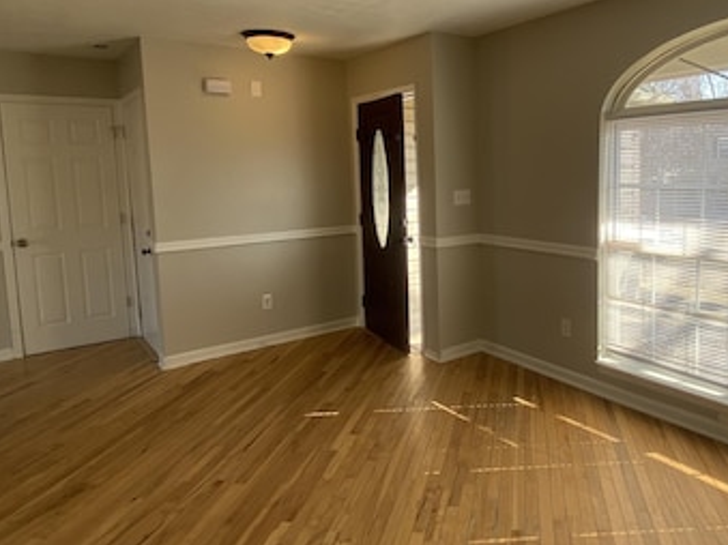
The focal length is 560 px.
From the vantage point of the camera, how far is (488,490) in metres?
2.65

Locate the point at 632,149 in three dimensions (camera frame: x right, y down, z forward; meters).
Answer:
(1.63, -0.74, 3.11)

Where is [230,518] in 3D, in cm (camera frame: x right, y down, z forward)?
(-53, 105, 268)

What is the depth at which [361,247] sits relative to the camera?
5332 millimetres

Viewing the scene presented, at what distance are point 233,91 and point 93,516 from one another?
10.1 feet

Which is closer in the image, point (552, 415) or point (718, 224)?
point (718, 224)

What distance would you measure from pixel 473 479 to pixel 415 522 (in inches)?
16.3

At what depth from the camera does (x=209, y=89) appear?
4469 millimetres

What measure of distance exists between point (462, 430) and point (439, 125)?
2136 millimetres

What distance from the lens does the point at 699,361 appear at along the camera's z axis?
9.74ft

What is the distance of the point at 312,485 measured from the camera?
9.37 ft

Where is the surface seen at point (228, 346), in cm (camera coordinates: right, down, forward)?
(-103, 57, 490)

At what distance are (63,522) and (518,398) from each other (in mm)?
2423

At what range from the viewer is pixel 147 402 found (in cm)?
403

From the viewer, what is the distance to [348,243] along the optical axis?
535 centimetres

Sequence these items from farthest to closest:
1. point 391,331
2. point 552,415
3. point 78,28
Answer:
point 391,331 > point 78,28 > point 552,415

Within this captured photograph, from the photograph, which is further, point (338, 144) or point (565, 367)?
point (338, 144)

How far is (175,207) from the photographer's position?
4531 mm

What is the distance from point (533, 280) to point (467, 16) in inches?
74.0

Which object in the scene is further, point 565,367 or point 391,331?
point 391,331

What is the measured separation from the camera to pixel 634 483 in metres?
2.55

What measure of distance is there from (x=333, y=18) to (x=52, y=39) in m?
2.15

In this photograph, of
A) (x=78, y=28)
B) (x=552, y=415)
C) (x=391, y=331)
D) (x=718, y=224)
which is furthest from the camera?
(x=391, y=331)
